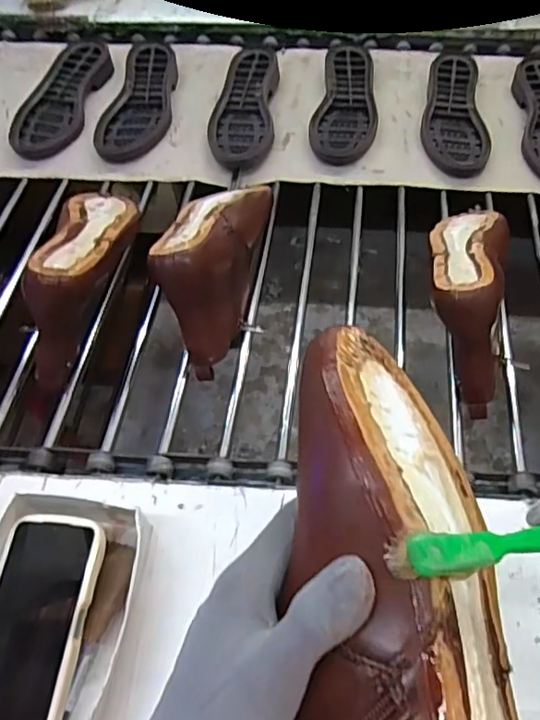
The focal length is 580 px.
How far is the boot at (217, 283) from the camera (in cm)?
65.4
